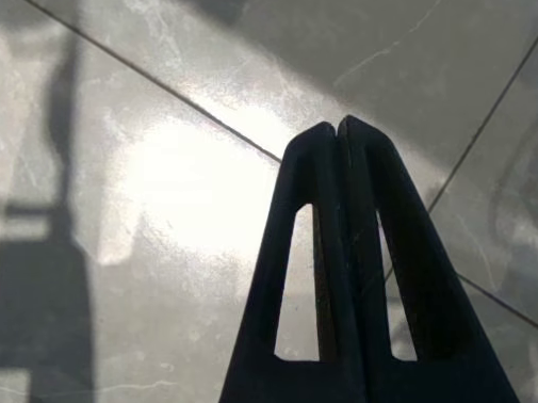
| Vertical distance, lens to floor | 61 centimetres |
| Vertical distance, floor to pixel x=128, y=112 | 0 centimetres |
